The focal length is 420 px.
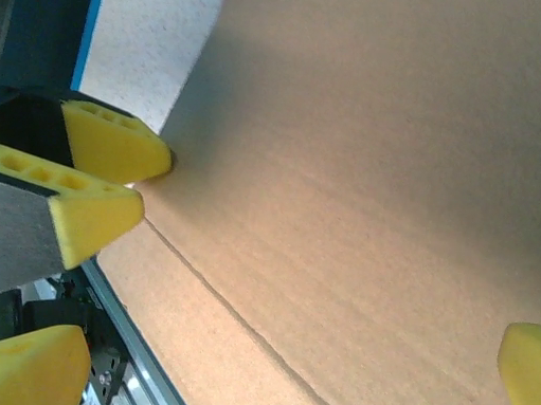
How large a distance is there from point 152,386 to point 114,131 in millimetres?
260

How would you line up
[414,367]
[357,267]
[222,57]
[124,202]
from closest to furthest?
[414,367] → [357,267] → [124,202] → [222,57]

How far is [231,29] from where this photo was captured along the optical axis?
9.69 inches

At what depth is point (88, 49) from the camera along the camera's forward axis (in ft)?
2.03

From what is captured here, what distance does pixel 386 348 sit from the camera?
14.1 centimetres

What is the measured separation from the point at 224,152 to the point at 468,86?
12.3 cm

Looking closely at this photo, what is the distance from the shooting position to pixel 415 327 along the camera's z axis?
0.14 m

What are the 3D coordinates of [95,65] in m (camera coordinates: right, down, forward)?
(-0.236, -0.187, 0.563)

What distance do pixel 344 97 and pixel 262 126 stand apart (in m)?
0.05

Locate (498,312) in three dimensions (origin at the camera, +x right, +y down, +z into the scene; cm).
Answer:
(6.8, 3.3, 12.2)

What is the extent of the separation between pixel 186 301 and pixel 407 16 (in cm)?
17.0

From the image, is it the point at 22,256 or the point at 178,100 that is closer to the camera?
the point at 22,256

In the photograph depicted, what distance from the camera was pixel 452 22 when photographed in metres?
0.15

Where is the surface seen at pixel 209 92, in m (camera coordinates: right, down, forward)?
(-0.036, -0.065, 0.244)

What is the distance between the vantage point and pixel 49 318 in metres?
0.44

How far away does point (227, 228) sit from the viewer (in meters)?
0.21

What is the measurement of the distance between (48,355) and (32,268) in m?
0.11

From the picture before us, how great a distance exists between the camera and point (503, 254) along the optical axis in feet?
0.41

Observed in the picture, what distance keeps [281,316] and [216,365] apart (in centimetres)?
4.5

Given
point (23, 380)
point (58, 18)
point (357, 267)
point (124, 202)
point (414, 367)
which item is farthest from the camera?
point (58, 18)

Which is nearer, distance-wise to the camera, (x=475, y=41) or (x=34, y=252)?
(x=475, y=41)

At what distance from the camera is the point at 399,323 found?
140 mm

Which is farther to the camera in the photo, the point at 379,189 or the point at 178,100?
the point at 178,100
